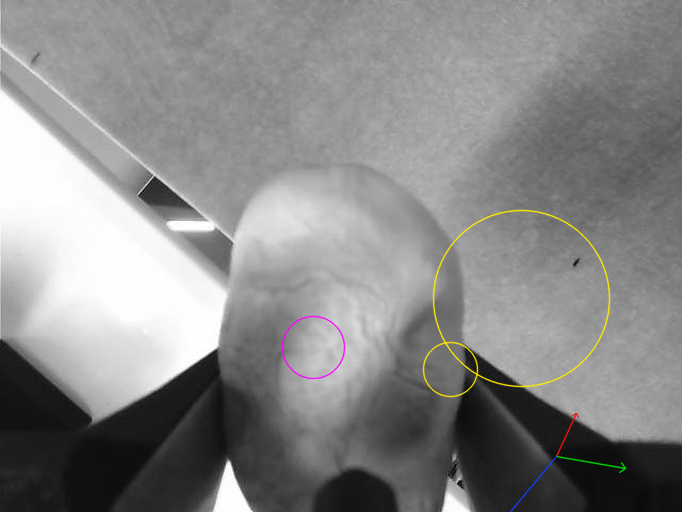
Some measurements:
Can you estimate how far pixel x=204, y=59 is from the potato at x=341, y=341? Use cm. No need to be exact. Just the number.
26

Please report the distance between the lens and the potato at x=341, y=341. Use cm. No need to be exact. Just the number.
9

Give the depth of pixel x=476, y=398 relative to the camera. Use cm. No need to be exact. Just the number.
10

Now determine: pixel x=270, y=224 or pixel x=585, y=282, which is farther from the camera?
pixel x=585, y=282

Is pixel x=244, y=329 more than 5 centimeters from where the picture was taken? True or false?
true

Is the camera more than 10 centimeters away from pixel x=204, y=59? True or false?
true

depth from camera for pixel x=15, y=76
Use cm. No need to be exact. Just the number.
30

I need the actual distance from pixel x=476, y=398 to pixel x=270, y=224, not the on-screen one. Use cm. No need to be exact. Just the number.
6

